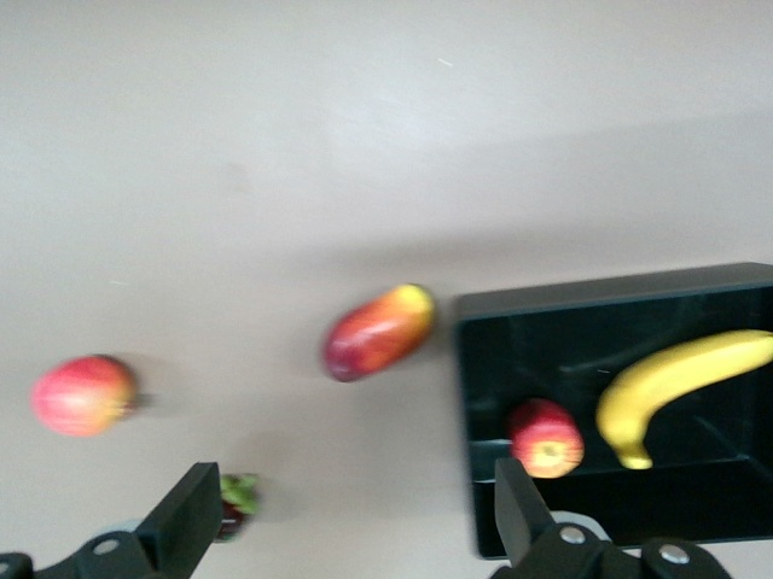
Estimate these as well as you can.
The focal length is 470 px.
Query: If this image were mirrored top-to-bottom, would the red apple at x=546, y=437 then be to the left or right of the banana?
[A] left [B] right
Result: A
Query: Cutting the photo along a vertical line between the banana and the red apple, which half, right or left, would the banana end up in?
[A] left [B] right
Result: B
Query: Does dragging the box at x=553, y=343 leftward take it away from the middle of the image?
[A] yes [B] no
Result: B
